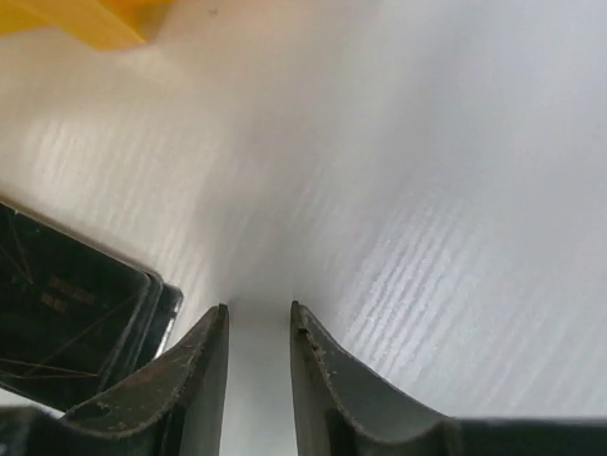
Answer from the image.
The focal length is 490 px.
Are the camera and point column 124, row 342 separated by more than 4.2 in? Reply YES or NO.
YES
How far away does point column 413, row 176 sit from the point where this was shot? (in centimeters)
14.5
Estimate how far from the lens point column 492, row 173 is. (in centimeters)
14.6
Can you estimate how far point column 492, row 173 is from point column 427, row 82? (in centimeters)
3.2
